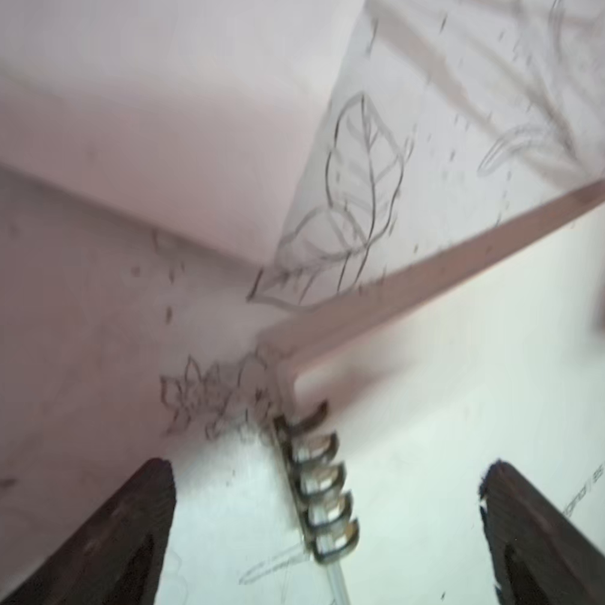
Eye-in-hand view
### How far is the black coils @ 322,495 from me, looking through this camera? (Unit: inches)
4.7 inches

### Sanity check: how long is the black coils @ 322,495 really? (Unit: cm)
4.6 centimeters

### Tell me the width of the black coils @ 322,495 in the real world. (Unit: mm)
17 millimeters

